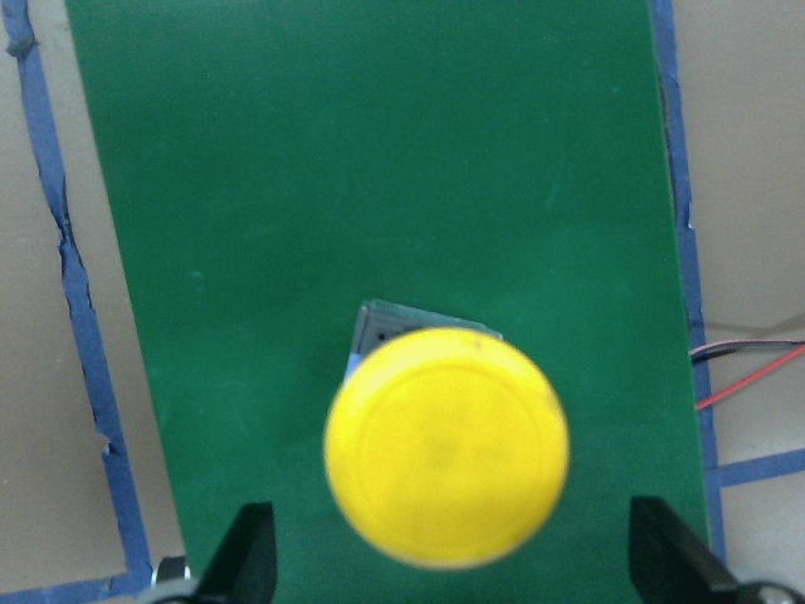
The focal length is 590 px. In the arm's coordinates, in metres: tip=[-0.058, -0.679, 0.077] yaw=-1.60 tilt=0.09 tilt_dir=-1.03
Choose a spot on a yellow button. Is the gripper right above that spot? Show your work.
Yellow button: at (445, 433)
Spot straight below the gripper: (448, 512)
Offset right in the picture ≈ -0.004 m
Offset up in the picture ≈ 0.031 m
Picture right, in the arm's axes = (cos(yaw), sin(yaw)) = (cos(-1.60), sin(-1.60)) = (-0.029, -1.000)
Picture up, in the arm's axes = (-sin(yaw), cos(yaw)) = (1.000, -0.029)
Move = offset right * picture right + offset up * picture up = -0.004 * (-0.029, -1.000) + 0.031 * (1.000, -0.029) = (0.031, 0.003) m
Goal = tip + move = (-0.058, -0.679) + (0.031, 0.003) = (-0.027, -0.676) m
Length of the move = sqrt(0.031^2 + 0.003^2) = 0.031 m
Lined up (within 0.02 m)? 0.031 >= 0.02, so no
